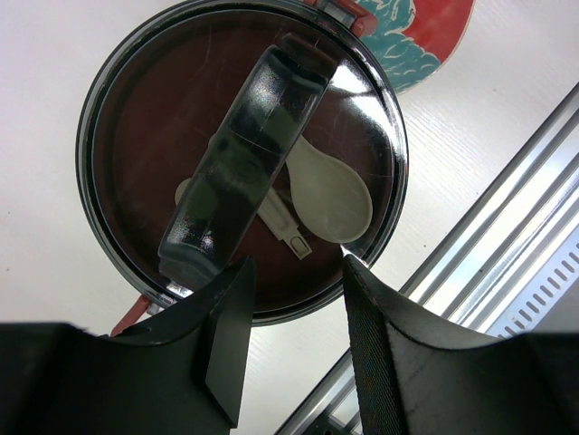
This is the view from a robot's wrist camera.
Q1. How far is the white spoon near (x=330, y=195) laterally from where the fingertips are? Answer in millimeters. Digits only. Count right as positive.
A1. +15

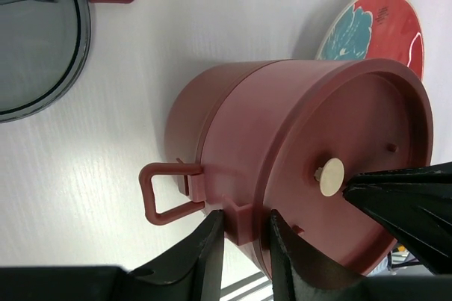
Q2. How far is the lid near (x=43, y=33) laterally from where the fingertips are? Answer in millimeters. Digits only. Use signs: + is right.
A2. -133

